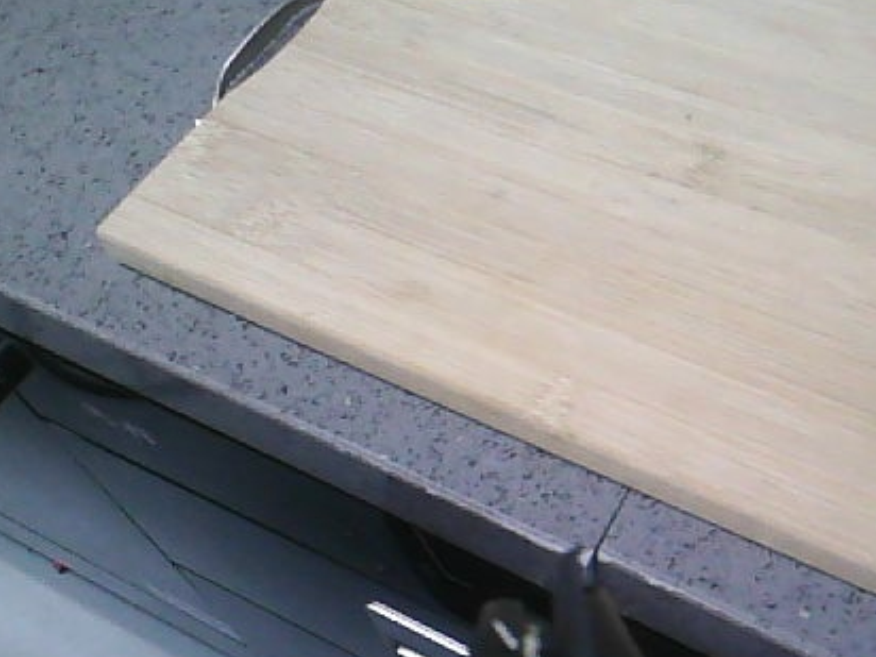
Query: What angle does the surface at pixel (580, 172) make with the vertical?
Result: 89 deg
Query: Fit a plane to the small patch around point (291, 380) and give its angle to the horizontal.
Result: 0 deg
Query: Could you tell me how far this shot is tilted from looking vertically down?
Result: 37 deg
